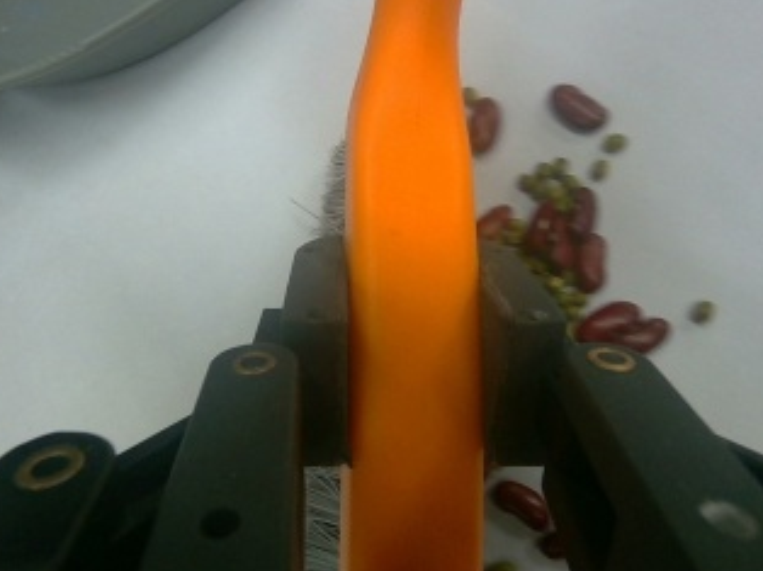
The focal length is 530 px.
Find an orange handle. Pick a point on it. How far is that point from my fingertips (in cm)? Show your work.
Where the fingertips would meet: pixel (402, 317), depth ≈ 11.2 cm
Orange handle: pixel (414, 477), depth ≈ 8.1 cm
Ahead = object depth - fingertip depth = 8.1 - 11.2 = -3.1 cm
Right of the fingertips ≈ -0.1 cm
Down from the fingertips ≈ 2.3 cm
Straight-line distance = √(ahead² + right² + down²) = √((-3.1)² + (-0.1)² + 2.3²) = 3.9 cm
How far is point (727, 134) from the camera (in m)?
0.135
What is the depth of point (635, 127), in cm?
14.1
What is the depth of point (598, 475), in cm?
6.1
